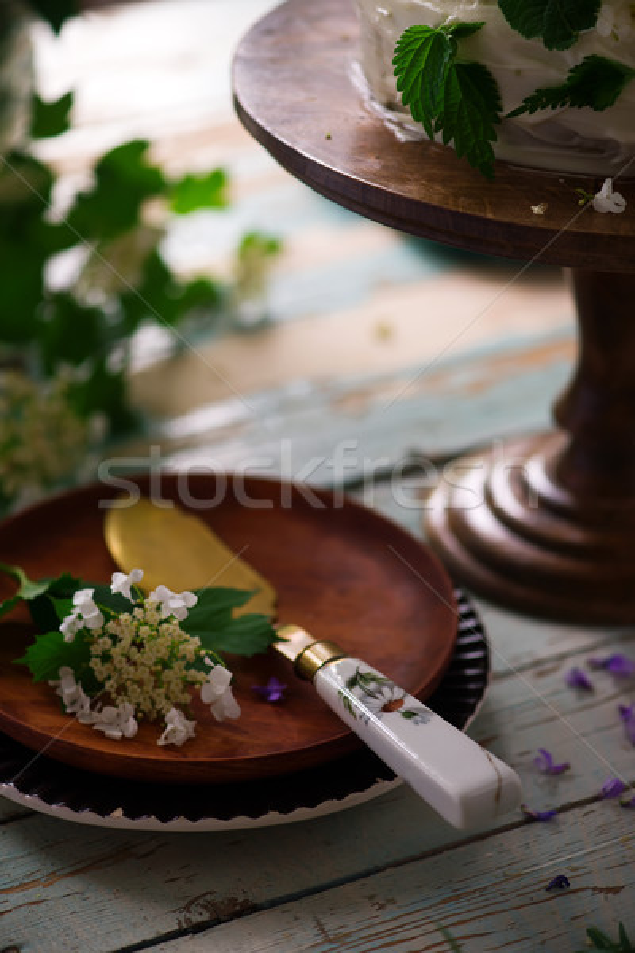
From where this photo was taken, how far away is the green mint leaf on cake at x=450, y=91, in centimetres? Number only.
77.9
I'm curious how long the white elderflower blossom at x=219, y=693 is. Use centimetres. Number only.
2.7
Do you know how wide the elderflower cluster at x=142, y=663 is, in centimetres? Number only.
7.3
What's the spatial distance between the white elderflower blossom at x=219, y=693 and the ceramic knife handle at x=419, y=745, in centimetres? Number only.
11.0
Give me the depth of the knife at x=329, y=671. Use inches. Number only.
31.2
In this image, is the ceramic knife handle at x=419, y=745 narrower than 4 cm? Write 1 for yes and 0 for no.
1
